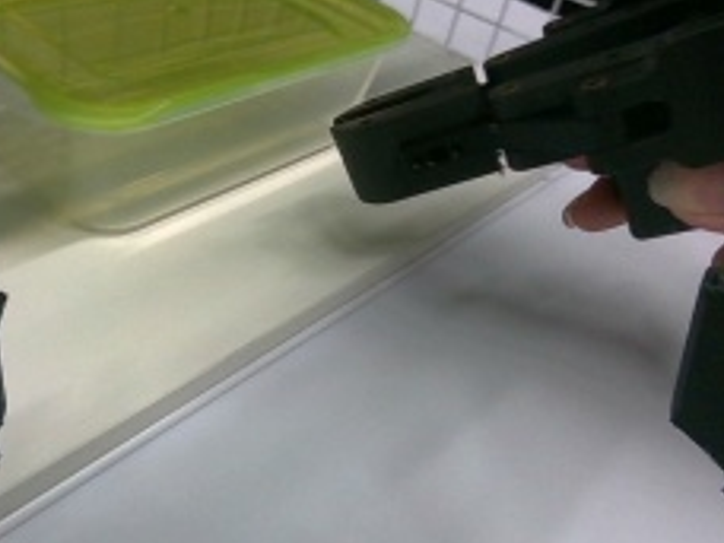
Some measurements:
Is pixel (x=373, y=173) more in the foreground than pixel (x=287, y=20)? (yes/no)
Yes

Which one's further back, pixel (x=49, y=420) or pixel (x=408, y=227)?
pixel (x=408, y=227)

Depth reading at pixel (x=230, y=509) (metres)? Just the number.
0.165

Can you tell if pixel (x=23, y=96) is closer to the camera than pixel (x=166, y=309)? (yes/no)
Yes

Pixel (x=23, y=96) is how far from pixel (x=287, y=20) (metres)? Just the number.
0.127

